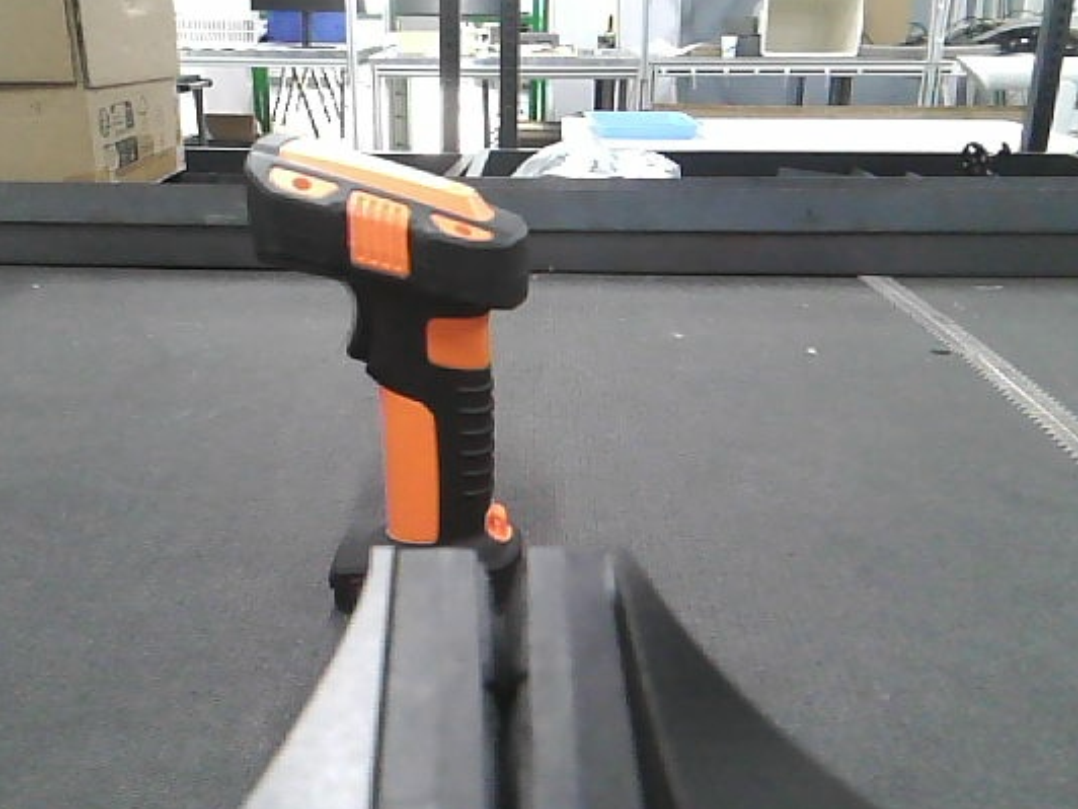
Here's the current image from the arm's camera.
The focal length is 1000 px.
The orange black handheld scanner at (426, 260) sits 36 cm from the camera.
